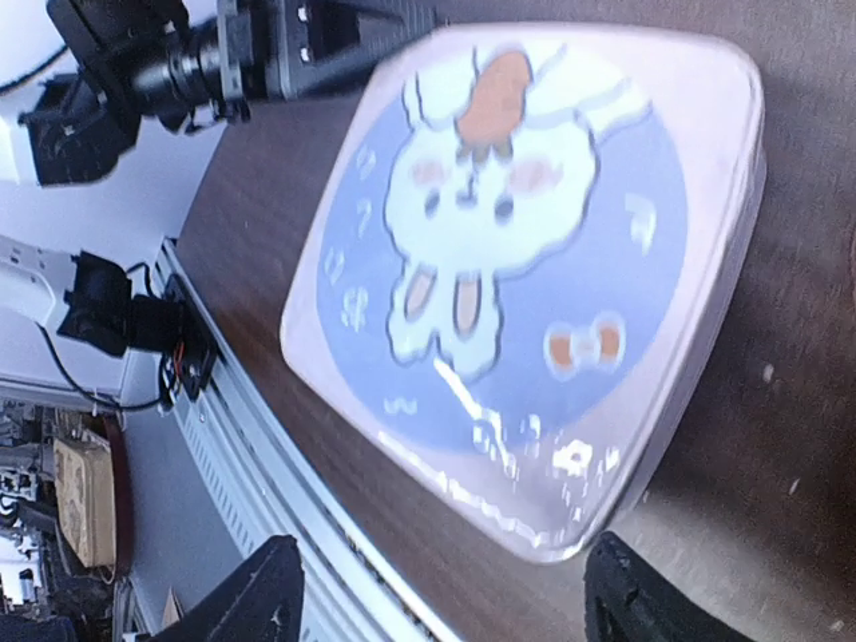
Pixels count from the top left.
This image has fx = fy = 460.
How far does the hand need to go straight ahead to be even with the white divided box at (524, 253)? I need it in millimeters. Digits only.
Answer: 75
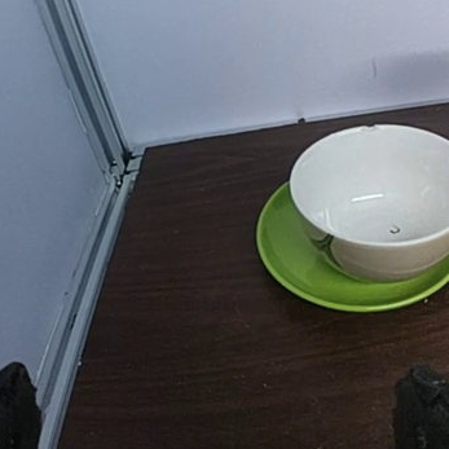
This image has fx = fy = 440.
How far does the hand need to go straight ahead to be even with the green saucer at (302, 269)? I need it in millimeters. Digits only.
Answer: 166
